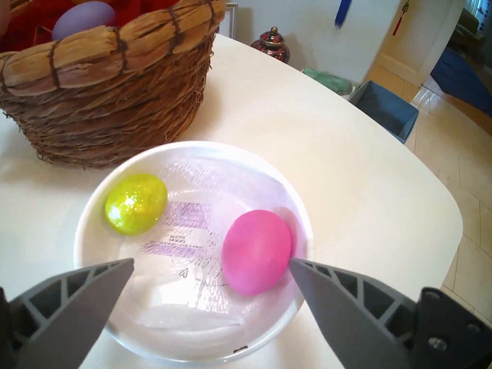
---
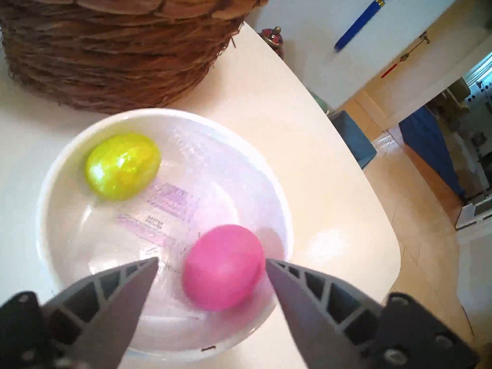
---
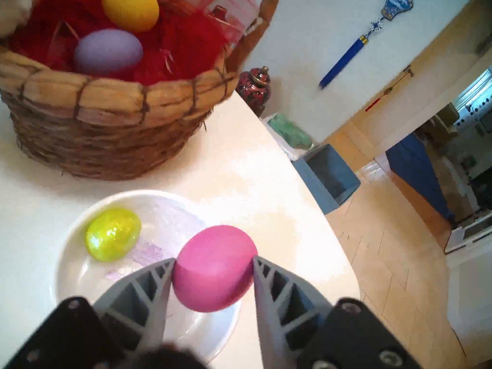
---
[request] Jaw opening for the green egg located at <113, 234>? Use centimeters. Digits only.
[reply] 4.4
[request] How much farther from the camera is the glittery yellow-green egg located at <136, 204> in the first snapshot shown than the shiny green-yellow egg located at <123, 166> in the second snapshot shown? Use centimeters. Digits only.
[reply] 2.1
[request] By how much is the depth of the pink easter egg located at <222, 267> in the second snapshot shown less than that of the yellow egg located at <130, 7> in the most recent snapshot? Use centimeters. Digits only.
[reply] 5.3
